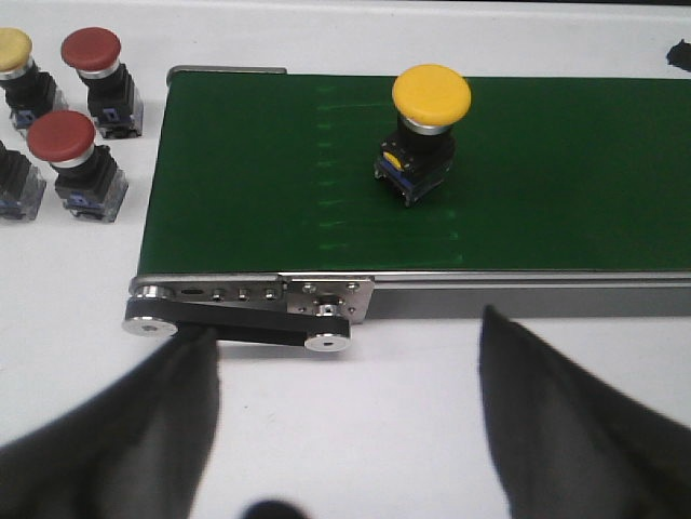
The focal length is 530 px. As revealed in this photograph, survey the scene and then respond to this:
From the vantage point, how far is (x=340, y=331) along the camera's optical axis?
11.89 inches

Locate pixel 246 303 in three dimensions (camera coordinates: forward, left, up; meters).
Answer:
(0.301, 0.057, -0.039)

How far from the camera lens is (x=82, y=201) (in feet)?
1.175

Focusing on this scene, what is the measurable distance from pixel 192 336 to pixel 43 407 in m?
0.271

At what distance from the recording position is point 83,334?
337 mm

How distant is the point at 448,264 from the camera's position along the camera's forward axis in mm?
298

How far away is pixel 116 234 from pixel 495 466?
0.334 metres

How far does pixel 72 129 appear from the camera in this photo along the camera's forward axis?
0.324 metres

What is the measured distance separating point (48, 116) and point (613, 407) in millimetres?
348

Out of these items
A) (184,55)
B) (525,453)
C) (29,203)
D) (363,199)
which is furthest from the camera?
(184,55)

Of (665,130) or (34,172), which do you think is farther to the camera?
(34,172)

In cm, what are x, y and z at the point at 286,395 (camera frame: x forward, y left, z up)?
(32.5, 3.7, -9.8)

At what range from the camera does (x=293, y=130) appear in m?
0.339

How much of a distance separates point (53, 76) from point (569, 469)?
1.588 ft

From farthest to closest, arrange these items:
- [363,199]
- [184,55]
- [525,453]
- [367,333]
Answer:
1. [184,55]
2. [367,333]
3. [363,199]
4. [525,453]

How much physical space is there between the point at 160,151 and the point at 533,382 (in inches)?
11.34

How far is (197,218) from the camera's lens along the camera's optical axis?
0.303 meters

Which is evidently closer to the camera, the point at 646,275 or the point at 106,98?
the point at 646,275

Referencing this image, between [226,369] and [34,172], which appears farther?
[34,172]

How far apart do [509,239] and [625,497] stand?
0.812ft

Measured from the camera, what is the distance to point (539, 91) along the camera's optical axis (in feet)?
1.199

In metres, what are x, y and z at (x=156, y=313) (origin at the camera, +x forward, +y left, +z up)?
(0.274, 0.098, -0.040)

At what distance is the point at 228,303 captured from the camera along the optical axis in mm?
298
